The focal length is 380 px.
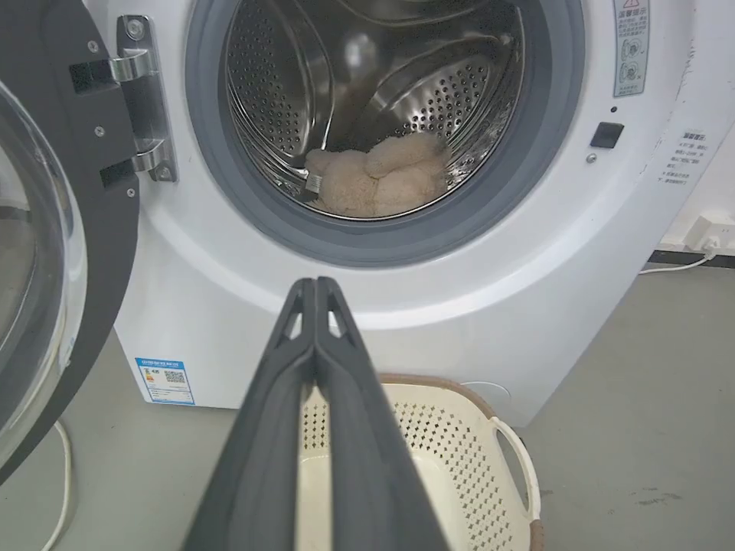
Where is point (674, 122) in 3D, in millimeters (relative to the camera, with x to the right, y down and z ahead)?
(257, -129, 325)

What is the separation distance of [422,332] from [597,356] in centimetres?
53.8

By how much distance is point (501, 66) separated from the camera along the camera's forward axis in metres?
0.664

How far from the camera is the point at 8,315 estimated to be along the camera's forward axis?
0.779 ft

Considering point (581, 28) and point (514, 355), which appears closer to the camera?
point (581, 28)

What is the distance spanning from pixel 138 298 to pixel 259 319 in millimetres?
146

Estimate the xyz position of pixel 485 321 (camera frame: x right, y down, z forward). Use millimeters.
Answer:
(138, 55, 462)

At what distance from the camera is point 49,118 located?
21.5cm

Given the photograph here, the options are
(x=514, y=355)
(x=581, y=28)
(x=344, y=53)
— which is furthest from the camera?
(x=344, y=53)

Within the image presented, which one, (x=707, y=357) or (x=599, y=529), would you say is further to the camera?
(x=707, y=357)

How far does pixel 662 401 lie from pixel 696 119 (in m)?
0.622

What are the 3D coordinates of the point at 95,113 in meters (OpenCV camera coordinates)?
(-0.198, -0.118, 0.245)

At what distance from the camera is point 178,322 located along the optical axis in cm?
44.8

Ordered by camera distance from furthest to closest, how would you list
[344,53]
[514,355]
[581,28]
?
[344,53] > [514,355] > [581,28]

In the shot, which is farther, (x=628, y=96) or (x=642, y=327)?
(x=642, y=327)

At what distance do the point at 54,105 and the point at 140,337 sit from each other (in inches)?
12.96

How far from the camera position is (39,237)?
0.216 meters

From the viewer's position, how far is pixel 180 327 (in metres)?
0.453

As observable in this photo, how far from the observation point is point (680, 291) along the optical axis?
1.023 metres

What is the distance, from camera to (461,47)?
64.0cm

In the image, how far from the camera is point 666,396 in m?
0.753

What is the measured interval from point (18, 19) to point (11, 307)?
0.621 feet

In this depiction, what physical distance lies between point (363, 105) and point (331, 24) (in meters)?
0.143
